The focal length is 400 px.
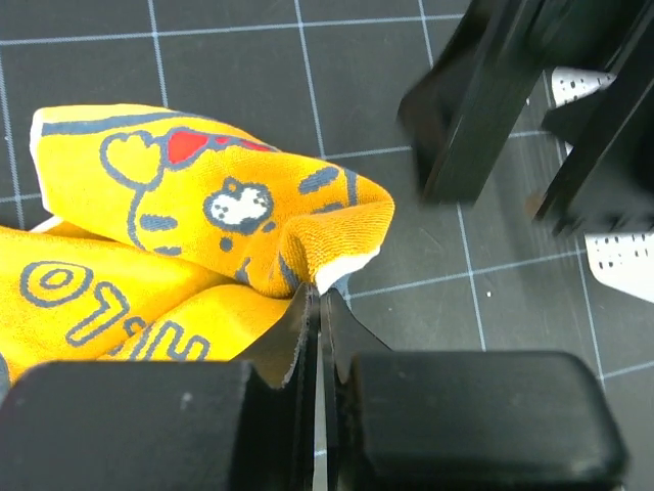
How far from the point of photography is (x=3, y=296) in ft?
0.764

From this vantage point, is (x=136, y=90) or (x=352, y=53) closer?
(x=136, y=90)

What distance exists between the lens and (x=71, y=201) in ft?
0.785

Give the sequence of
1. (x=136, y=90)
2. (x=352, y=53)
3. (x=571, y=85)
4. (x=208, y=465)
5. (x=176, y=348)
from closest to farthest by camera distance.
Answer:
1. (x=208, y=465)
2. (x=176, y=348)
3. (x=136, y=90)
4. (x=352, y=53)
5. (x=571, y=85)

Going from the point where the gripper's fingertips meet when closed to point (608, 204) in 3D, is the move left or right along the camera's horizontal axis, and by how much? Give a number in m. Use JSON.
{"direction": "right", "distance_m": 0.094}

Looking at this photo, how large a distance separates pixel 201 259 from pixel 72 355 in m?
0.098

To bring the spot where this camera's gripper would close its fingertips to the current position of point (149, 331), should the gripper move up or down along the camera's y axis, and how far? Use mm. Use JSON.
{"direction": "down", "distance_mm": 33}

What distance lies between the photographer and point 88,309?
242mm

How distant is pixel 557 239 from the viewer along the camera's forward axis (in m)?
0.340

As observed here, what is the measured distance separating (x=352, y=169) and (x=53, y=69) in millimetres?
223

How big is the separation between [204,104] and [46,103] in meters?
0.107

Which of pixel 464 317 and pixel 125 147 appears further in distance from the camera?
pixel 464 317

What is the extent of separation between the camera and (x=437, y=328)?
1.037 feet

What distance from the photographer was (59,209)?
242 mm

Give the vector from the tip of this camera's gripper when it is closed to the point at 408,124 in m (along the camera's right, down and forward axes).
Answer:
(0.041, -0.076, 0.037)

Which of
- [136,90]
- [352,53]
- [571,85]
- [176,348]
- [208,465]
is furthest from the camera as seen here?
[571,85]

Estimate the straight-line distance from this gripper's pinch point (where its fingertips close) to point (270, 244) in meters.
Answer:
0.091

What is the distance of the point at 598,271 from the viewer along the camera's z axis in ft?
1.113

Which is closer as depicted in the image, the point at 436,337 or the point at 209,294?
the point at 209,294

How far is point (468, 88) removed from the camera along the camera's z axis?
0.116 meters

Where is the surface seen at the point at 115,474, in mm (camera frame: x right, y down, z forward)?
(-15, 16, 28)

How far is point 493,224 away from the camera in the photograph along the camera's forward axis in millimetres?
331

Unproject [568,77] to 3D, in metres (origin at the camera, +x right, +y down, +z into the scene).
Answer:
(0.210, -0.149, 0.346)

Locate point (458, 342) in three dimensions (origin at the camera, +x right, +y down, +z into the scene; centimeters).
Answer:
(10.4, 7.5, 31.8)

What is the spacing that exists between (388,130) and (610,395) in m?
0.294

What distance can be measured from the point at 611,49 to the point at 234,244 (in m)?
0.194

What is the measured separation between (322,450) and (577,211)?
0.797 ft
